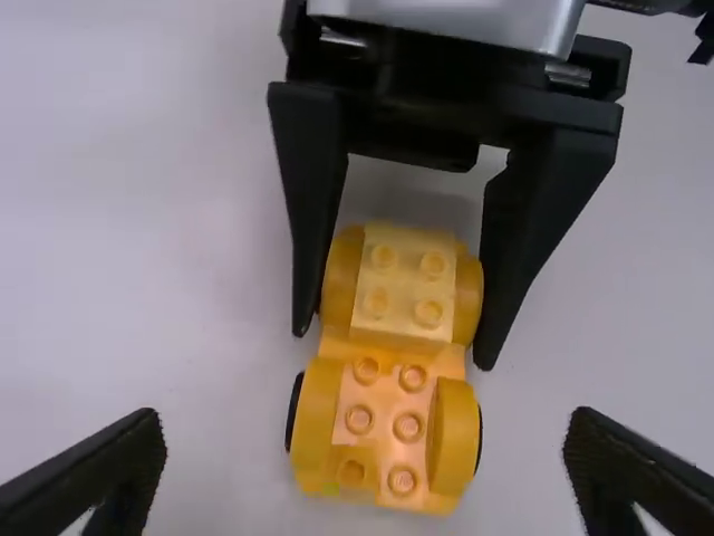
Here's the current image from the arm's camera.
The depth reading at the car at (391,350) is 15 centimetres.
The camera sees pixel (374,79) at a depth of 12 centimetres.
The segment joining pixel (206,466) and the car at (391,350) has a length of 8 centimetres.
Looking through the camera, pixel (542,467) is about 16 centimetres away.
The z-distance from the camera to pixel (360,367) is 14 centimetres.
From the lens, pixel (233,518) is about 14 centimetres away.
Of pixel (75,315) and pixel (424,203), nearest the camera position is pixel (75,315).
